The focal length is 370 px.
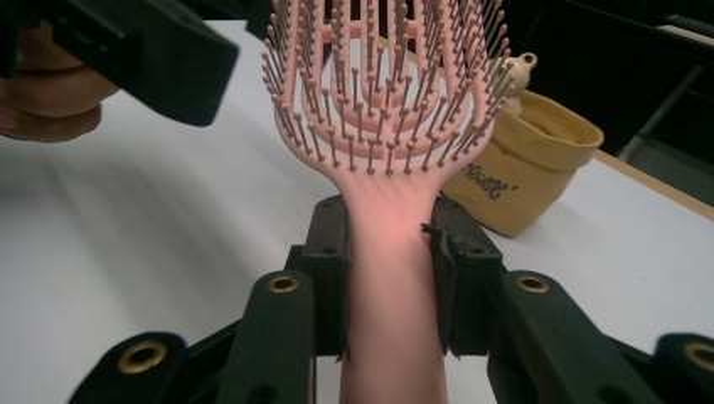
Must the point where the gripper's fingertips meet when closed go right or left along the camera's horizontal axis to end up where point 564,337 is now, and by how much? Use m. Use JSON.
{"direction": "right", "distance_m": 0.023}

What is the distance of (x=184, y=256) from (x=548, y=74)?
1867 millimetres

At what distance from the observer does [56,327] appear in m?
0.143

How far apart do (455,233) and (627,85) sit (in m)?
1.724

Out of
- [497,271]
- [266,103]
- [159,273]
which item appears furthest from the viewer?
[266,103]

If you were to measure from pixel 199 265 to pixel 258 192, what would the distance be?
0.212ft

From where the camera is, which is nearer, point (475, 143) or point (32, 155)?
point (475, 143)

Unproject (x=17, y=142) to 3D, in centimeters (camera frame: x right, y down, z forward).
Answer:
(-20.2, -3.5, 21.7)

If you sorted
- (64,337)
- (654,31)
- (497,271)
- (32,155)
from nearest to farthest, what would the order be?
1. (497,271)
2. (64,337)
3. (32,155)
4. (654,31)

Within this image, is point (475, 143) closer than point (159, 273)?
Yes

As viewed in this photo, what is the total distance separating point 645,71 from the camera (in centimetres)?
134.2

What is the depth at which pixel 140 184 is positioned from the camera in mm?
213

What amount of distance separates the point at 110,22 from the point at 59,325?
4.88 inches

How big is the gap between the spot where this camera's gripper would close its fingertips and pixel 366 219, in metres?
0.022

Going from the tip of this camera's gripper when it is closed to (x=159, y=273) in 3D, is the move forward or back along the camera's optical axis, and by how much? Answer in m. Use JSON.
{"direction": "forward", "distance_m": 0.059}

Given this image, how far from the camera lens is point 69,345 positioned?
5.47 inches

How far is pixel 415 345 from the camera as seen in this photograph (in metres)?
0.080

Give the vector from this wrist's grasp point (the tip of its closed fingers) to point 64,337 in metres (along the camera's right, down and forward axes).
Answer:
(-0.122, 0.046, 0.029)

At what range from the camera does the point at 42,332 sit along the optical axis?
0.141 m

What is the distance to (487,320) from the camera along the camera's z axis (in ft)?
0.246

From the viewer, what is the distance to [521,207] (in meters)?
0.233

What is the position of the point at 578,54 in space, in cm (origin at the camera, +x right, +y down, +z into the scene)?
(94.3, -62.5, 154.2)

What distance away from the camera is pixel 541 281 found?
70 mm

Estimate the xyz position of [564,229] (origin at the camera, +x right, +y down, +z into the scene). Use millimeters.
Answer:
(157, 21, 274)

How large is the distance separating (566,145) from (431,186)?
14.8 cm

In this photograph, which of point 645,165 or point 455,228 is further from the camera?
point 645,165

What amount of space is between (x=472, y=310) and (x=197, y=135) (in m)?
0.244
